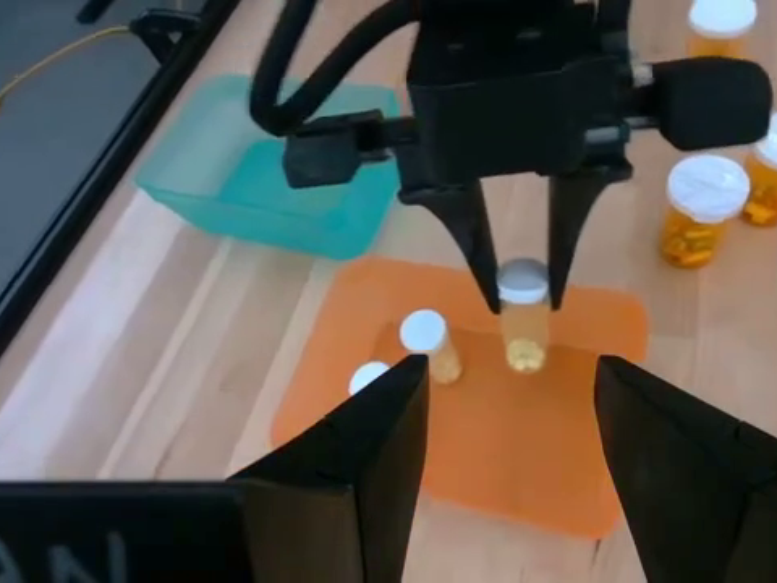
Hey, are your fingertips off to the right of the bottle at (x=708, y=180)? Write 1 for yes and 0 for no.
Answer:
0
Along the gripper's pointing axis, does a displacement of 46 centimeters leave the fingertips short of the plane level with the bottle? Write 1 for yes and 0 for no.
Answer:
0
